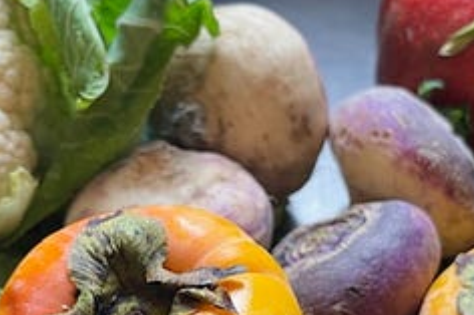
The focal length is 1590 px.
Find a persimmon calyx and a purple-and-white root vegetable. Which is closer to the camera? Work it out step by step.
Persimmon calyx: at (131, 303), depth ≈ 39.3 cm
Purple-and-white root vegetable: at (179, 187), depth ≈ 46.5 cm
Compare the depths: 39.3 < 46.5
Closer to the camera: persimmon calyx
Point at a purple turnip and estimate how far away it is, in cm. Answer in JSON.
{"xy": [412, 163], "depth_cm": 47.3}
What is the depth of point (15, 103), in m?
0.474
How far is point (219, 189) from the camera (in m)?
0.463
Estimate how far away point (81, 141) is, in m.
0.476
